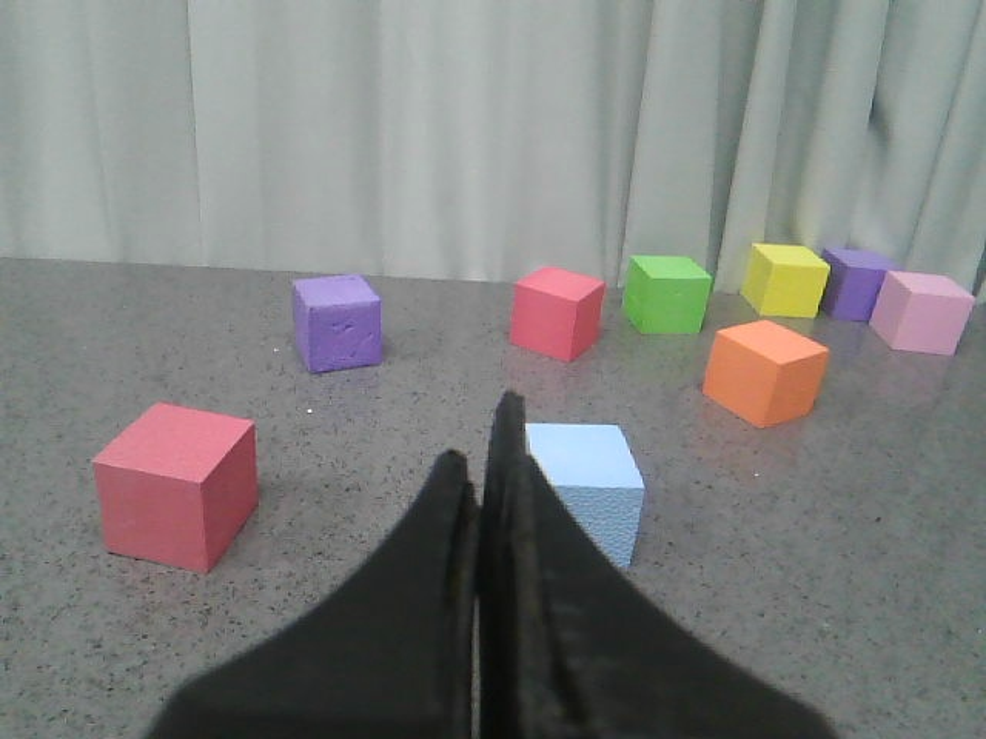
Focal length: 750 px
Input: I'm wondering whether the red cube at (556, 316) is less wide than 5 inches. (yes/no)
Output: Yes
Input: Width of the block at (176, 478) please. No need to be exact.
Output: Around 4 inches
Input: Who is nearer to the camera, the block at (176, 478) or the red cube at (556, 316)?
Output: The block
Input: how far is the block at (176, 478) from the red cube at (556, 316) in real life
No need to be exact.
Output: Around 14 inches
